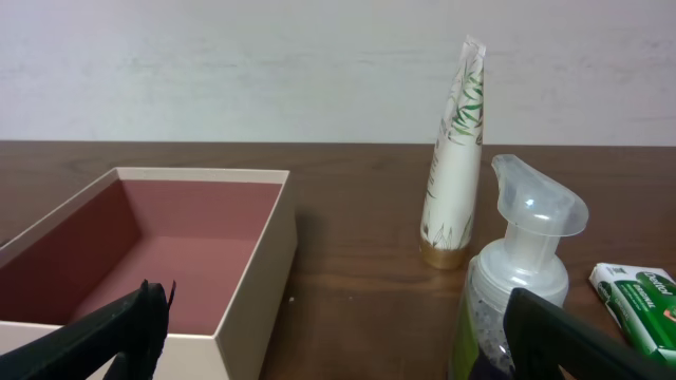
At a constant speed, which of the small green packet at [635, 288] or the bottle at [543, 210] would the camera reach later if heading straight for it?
the small green packet
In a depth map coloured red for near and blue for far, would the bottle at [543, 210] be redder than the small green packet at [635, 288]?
yes
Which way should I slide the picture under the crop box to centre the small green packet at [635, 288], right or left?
left
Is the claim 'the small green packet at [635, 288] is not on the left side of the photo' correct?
yes
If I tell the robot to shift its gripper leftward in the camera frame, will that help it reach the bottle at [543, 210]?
no
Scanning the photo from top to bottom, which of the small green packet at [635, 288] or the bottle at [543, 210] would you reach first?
the bottle
